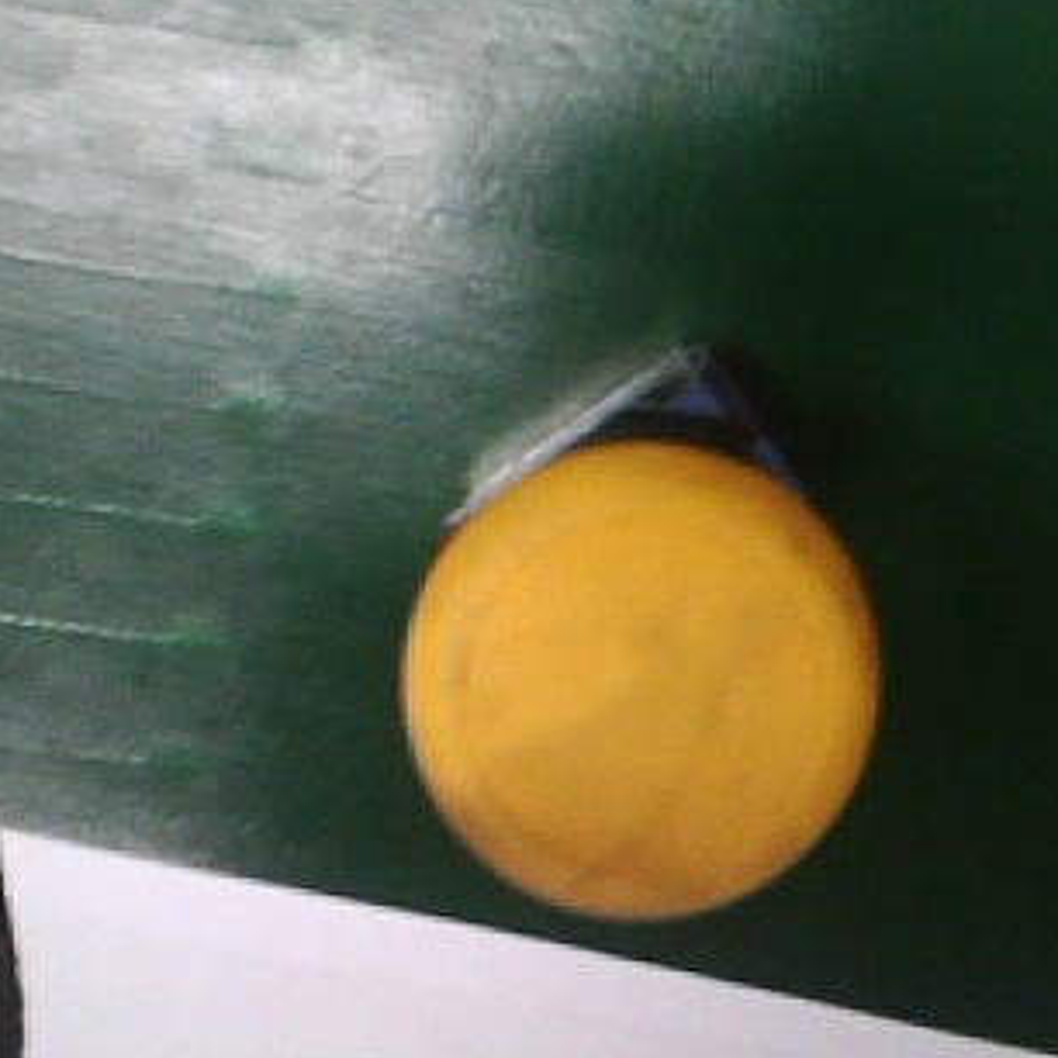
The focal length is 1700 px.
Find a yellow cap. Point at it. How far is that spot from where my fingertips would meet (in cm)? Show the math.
Where the fingertips would meet: pixel (609, 908), depth ≈ 11.7 cm
Yellow cap: pixel (644, 675), depth ≈ 13.1 cm
Forward = object depth - fingertip depth = 13.1 - 11.7 = 1.4 cm
Right of the fingertips ≈ 0.3 cm
Down from the fingertips ≈ -1.4 cm
Straight-line distance = √(forward² + right² + down²) = √(1.4² + 0.3² + (-1.4)²) = 2.0 cm
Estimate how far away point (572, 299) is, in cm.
20.5
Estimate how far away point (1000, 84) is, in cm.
20.1
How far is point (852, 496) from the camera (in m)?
0.207
